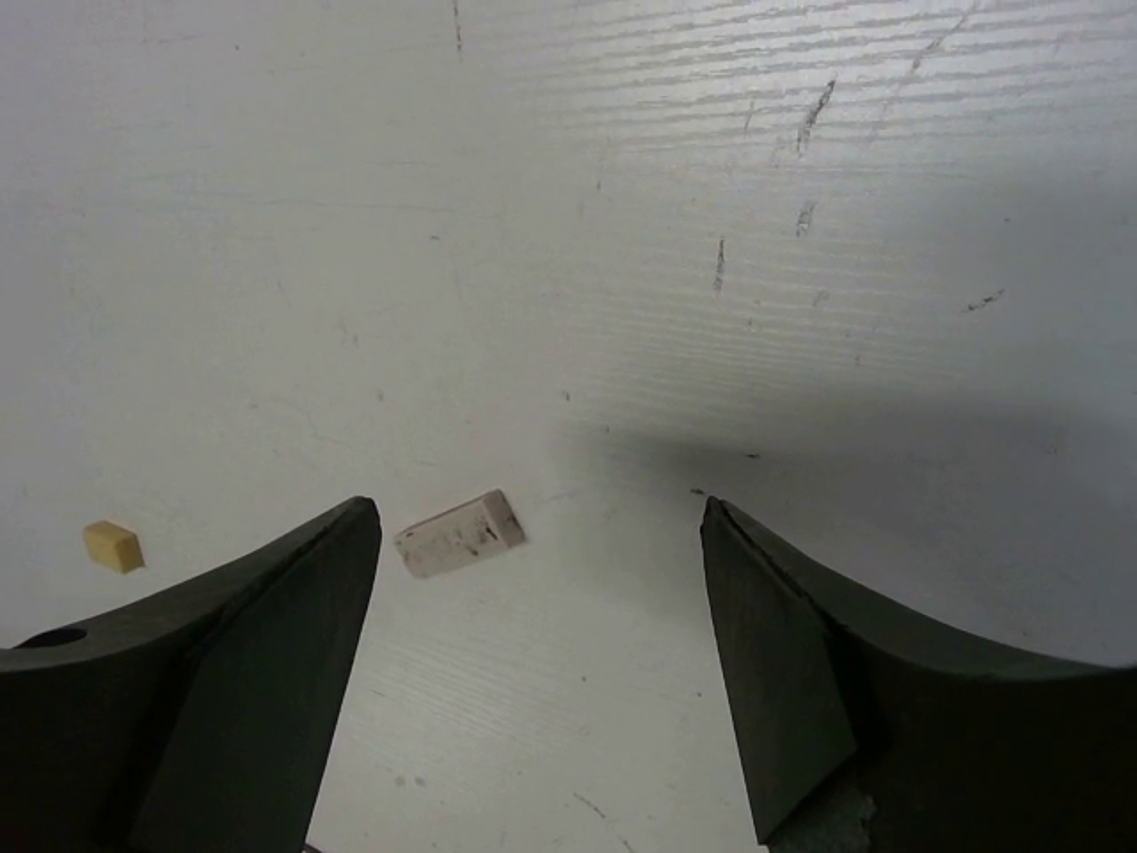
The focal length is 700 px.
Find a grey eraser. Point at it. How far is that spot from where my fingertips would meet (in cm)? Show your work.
Where the fingertips would meet: pixel (539, 514), depth ~ 14.9 cm
Grey eraser: pixel (459, 534), depth ~ 25.7 cm
Ahead = object depth - fingertip depth = 25.7 - 14.9 = 10.8 cm
Right of the fingertips ~ -3.4 cm
Down from the fingertips ~ 1.9 cm
Straight-line distance = sqrt(ahead**2 + right**2 + down**2) = sqrt(10.8**2 + (-3.4)**2 + 1.9**2) = 11.5 cm
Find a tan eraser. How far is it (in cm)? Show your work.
Pixel: (112, 546)
Edge pixels: (84, 532), (144, 562)
Apparent size = sqrt((144 - 84)**2 + (562 - 532)**2) = 67 px
Actual size ~ 3.9 cm
Distance from the camera = focal length * actual size / apparent size = 700 * 3.9 / 67 = 40.7 cm
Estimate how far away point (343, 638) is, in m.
0.128
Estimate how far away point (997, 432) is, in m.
0.171
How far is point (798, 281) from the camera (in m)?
0.181
